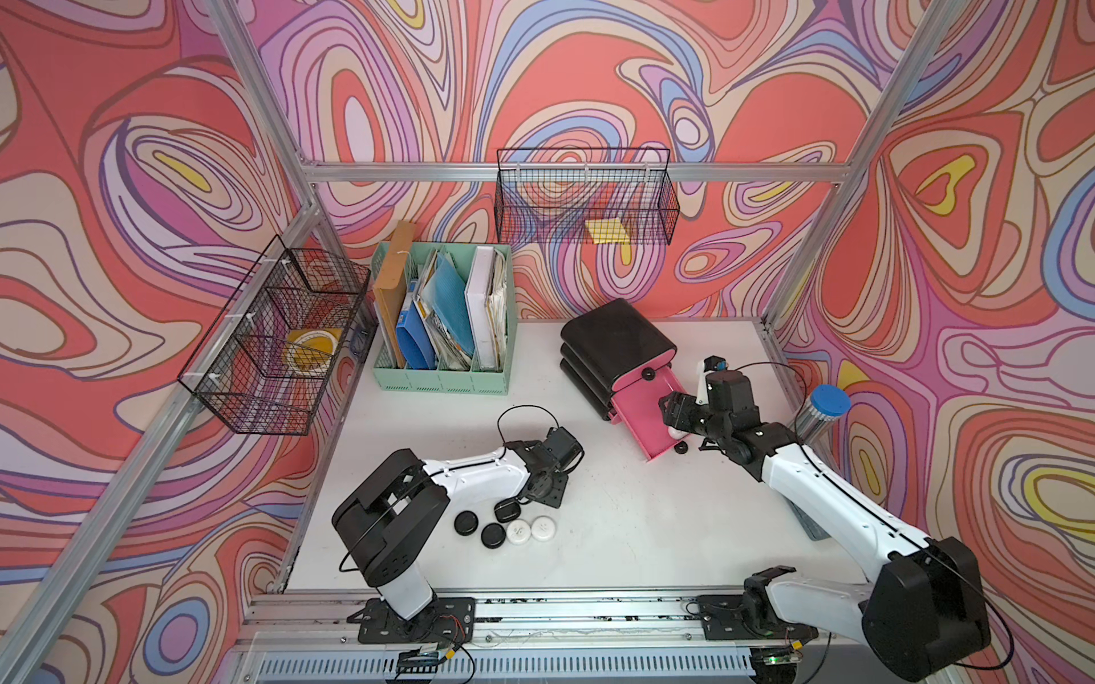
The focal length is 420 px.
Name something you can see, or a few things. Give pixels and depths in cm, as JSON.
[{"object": "white oblong earphone case", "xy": [565, 544], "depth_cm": 83.8}, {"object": "teal plastic folder", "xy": [445, 285], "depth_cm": 94.7}, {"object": "brown cardboard folder", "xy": [390, 288], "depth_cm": 82.1}, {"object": "yellow tape roll", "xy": [305, 351], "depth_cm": 71.1}, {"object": "blue folder", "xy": [417, 346], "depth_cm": 95.3}, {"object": "yellow sticky note pad", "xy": [609, 230], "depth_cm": 93.0}]
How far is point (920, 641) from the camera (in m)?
0.40
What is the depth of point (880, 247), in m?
0.84
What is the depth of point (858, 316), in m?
0.91
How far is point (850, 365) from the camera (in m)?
0.93
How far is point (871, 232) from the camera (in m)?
0.85
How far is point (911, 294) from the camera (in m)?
0.77
